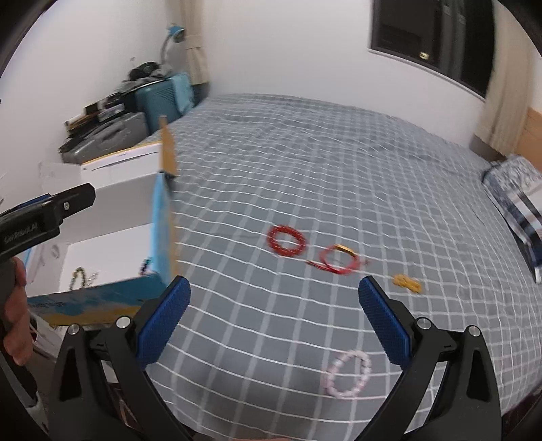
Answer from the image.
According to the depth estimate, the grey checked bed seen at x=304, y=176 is 58.1 centimetres from the camera.
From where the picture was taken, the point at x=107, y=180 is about 47.9 centimetres away.
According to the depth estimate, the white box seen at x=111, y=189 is 32.0 centimetres from the camera.
